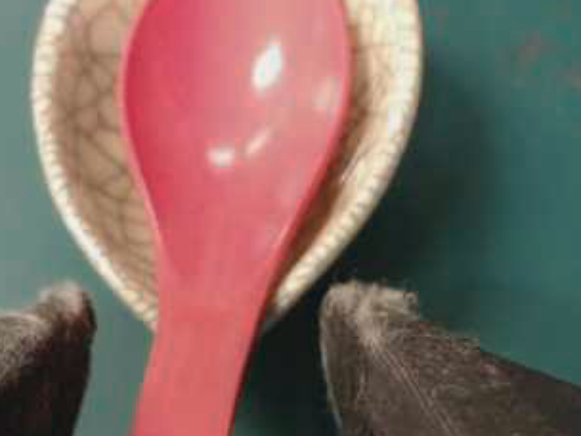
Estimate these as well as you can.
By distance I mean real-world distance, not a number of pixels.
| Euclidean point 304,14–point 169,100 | 26 mm |
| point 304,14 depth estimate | 202 mm |
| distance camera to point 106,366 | 196 mm |
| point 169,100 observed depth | 199 mm |
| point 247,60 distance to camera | 202 mm |
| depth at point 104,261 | 178 mm |
